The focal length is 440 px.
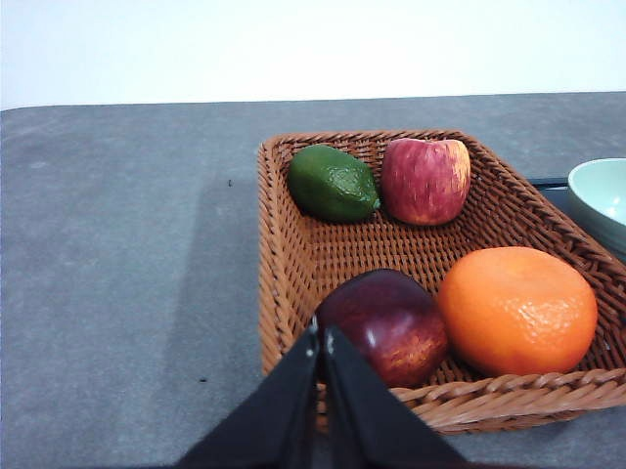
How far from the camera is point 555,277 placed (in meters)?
0.217

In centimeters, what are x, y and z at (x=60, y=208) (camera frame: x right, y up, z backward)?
(-24.2, 2.3, -40.8)

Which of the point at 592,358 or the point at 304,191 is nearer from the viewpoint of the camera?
the point at 592,358

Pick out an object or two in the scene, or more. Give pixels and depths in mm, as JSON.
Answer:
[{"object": "dark apple", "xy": [386, 325], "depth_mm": 196}, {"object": "lime", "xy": [333, 182], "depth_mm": 344}, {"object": "red apple", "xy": [425, 180], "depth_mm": 330}]

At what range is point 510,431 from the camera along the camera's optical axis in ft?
0.742

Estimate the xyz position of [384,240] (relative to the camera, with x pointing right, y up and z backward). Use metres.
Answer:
(0.047, -0.006, -0.353)

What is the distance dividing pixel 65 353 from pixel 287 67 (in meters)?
0.530

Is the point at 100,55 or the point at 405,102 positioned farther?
the point at 405,102

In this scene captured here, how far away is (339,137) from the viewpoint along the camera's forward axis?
0.403 m

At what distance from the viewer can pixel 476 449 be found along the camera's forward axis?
21.7cm

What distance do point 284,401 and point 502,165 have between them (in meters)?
0.321

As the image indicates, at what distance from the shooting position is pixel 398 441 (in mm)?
74

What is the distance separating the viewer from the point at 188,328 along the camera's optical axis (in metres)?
0.284

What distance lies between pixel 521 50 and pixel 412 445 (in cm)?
78.1

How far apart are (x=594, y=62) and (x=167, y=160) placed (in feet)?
2.300

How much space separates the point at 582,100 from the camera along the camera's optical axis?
28.64 inches

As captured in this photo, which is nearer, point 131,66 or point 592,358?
point 592,358

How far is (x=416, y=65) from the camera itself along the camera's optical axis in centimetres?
70.4
